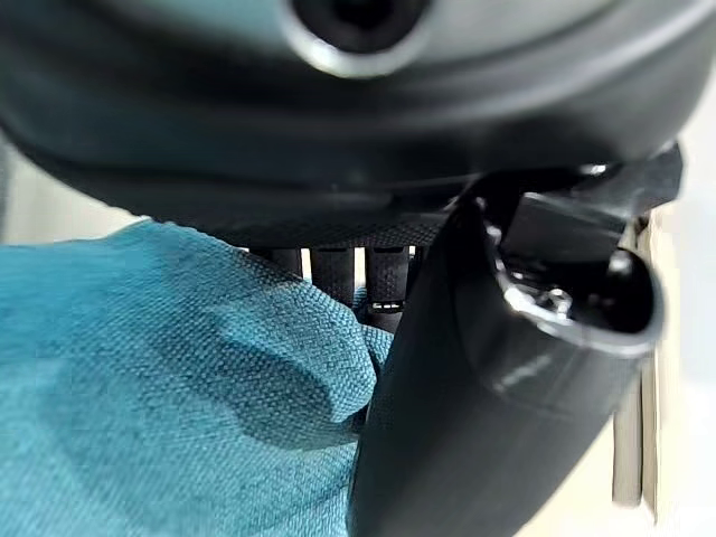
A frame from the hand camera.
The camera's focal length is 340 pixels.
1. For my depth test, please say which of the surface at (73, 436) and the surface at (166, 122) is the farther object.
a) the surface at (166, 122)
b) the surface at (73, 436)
b
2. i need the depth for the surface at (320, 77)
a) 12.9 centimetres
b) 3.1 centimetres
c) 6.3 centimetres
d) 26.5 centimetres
c
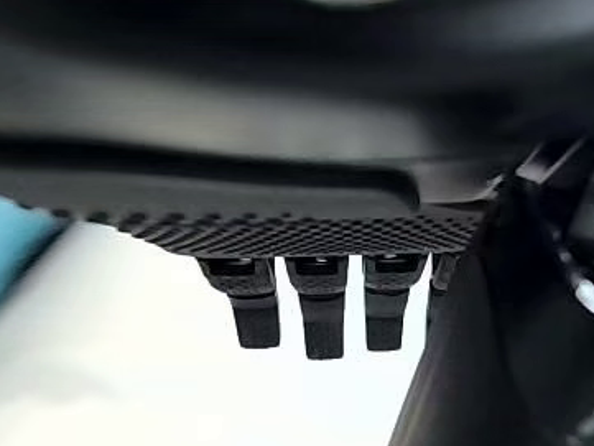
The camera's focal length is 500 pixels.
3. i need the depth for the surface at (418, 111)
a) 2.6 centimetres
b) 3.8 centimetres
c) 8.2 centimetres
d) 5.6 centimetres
d
